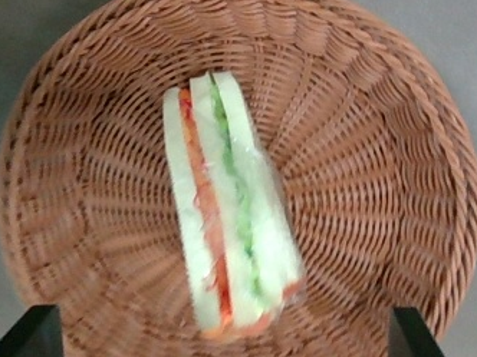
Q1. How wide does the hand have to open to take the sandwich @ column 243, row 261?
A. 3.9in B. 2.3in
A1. B

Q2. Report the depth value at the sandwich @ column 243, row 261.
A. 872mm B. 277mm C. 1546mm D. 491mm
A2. B

